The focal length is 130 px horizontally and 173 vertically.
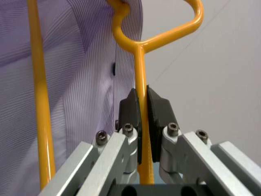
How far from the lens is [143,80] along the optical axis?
127 mm

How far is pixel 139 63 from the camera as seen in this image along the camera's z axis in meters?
0.133

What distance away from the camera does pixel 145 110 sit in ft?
0.387

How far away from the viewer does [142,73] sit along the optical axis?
0.424ft

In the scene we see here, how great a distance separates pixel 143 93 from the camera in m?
0.122

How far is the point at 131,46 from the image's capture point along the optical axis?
0.139 meters
